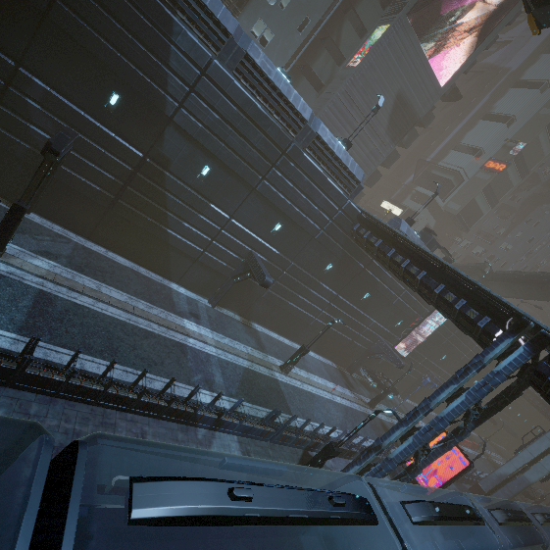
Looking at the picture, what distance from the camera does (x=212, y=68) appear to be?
50.5ft

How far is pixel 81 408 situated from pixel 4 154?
12.9m

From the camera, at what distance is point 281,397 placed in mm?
19492

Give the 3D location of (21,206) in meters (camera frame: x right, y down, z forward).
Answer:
(-9.66, -2.61, 11.67)

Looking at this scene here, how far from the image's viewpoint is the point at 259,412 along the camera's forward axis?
1668 cm

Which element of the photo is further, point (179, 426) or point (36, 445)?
point (179, 426)

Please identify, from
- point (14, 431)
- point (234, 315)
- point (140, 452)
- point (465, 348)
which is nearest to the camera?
point (14, 431)

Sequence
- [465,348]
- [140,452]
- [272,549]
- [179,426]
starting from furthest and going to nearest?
[465,348], [179,426], [140,452], [272,549]

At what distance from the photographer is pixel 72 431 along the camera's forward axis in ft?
30.6

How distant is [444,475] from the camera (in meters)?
27.6

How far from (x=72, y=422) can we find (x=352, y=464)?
12.7m

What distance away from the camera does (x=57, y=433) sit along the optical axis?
8.99 metres

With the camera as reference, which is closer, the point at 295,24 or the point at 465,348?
the point at 295,24

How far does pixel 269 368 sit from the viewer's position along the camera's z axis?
2133cm

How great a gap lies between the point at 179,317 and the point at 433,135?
191 feet

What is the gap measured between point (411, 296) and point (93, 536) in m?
29.8

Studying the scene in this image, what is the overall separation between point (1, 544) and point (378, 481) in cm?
1491

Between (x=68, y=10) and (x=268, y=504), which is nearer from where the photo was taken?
(x=268, y=504)

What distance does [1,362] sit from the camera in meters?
8.64

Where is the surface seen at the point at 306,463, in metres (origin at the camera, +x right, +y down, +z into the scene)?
(1.44, 8.71, 14.66)

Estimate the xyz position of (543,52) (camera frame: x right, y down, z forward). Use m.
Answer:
(41.42, -34.37, 49.08)

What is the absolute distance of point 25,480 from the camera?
399 centimetres

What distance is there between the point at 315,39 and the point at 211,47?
1822 centimetres
